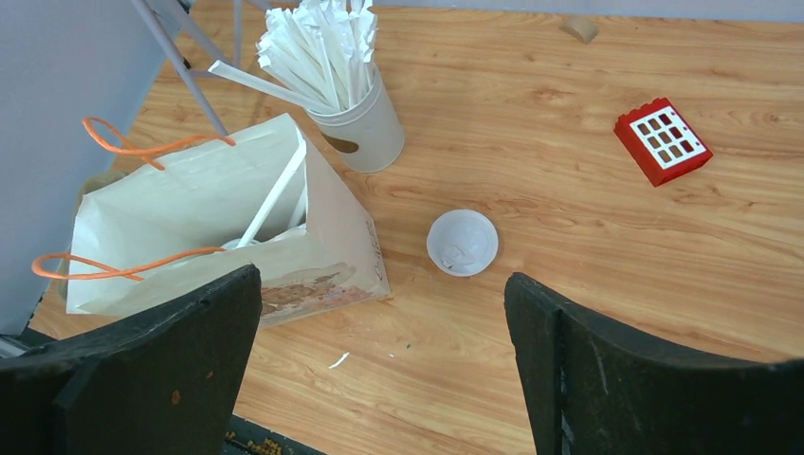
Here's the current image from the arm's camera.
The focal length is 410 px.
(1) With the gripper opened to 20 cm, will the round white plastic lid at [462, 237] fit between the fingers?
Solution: Yep
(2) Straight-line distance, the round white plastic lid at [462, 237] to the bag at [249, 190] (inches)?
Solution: 10.8 in
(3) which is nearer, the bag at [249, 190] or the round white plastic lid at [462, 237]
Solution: The bag
